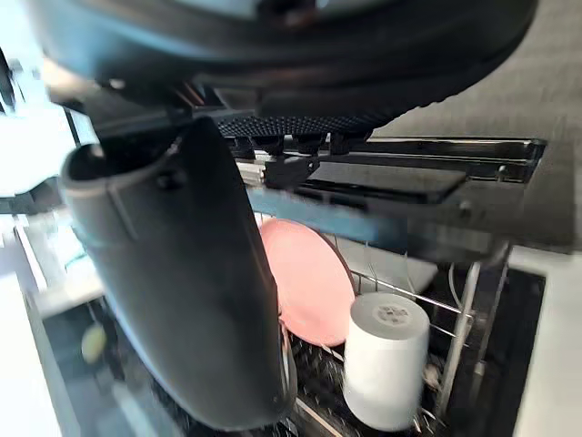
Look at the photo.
In this photo, of the spot at pixel (290, 123) and the spot at pixel (252, 195), the one closer to the camera is the spot at pixel (290, 123).
The spot at pixel (435, 252) lies at a distance from the spot at pixel (252, 195) of about 8.1 cm.
Of the pair the spot at pixel (435, 252) and the spot at pixel (142, 345), the one farther out is the spot at pixel (435, 252).
Ranking the spot at pixel (153, 318) and the spot at pixel (511, 108) by depth, the farther comes out as the spot at pixel (511, 108).
